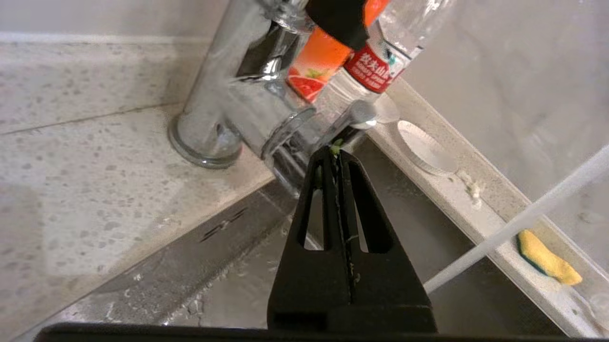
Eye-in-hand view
The surface at <202, 133> — depth? Answer in a sentence.
The camera sees the surface at <202, 133> at a depth of 190 millimeters.
What's the camera's distance to the surface at <324, 54>? Answer in a sentence.
Looking through the camera, the surface at <324, 54> is about 222 millimeters away.
How far does the camera sit from the surface at <328, 66>? Answer in a sentence.
Measured from the camera, the surface at <328, 66> is 232 millimeters away.
Say the depth of the surface at <186, 124>. Answer in a sentence.
Relative to the camera, the surface at <186, 124> sits at a depth of 190 millimeters.
Which one is more distant from the lens: the surface at <579, 200> or the surface at <319, 65>? Answer in a sentence.
Of the pair the surface at <579, 200> and the surface at <319, 65>, the one farther out is the surface at <579, 200>.
Judging from the image, how far is the surface at <202, 133> from the surface at <319, 65>? Answer in a sentence.
Going straight from the surface at <202, 133> to the surface at <319, 65> covers 99 millimeters.
